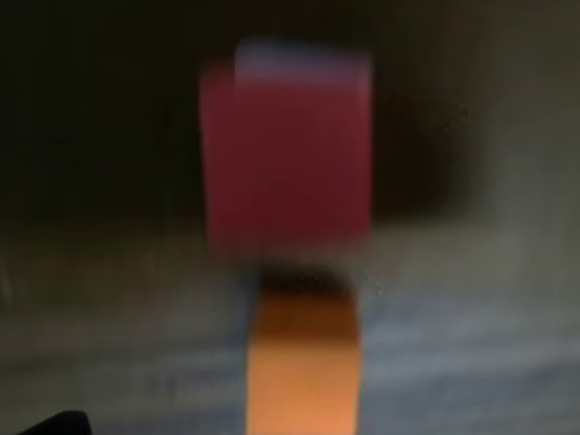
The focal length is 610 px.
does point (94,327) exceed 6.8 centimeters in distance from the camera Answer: yes
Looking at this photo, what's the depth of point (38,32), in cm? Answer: 14.1 centimeters
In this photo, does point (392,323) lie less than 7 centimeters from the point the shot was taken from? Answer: no
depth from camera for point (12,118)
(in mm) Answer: 147 millimeters
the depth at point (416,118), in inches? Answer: 5.6 inches
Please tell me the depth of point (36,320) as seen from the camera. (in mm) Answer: 161 millimeters
